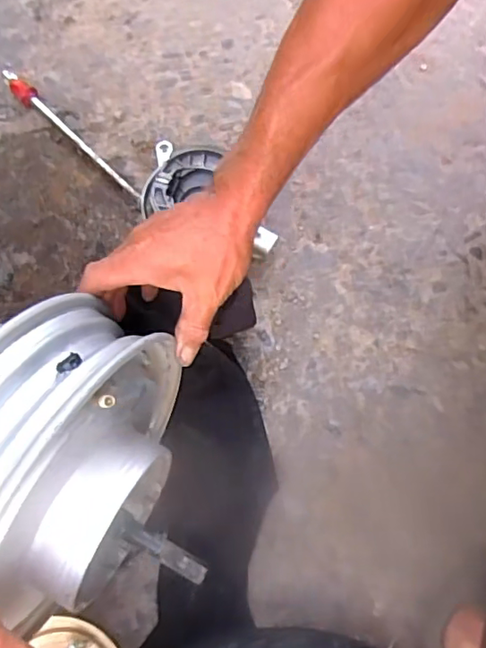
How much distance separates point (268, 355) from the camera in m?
0.60

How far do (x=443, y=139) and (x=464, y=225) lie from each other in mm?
123

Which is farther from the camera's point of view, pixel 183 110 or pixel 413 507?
pixel 183 110

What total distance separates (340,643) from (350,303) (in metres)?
0.33

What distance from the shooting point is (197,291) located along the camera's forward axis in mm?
414

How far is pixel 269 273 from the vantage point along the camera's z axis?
0.64m

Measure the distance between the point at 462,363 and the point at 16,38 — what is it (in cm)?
71.7

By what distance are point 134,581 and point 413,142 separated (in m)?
0.59

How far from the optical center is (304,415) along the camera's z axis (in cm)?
57.7

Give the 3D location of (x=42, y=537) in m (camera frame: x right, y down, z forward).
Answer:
(-0.126, 0.134, 0.353)

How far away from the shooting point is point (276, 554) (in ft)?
1.74

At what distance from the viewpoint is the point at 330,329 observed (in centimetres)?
60.9

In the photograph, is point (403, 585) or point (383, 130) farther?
point (383, 130)

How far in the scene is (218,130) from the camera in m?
0.71

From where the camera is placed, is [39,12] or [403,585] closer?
[403,585]

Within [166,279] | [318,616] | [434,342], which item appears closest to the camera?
[166,279]

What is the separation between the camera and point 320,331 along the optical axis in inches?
23.96

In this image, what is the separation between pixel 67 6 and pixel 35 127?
0.702 feet

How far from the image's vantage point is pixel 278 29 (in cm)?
76.4

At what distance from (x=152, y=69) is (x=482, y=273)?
492 millimetres

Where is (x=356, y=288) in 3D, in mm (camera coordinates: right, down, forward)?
(126, -40, 627)

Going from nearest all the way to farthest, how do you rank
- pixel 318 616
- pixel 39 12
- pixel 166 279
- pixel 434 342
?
pixel 166 279 < pixel 318 616 < pixel 434 342 < pixel 39 12

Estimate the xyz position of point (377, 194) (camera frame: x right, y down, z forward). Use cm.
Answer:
(16.1, -15.5, 67.4)
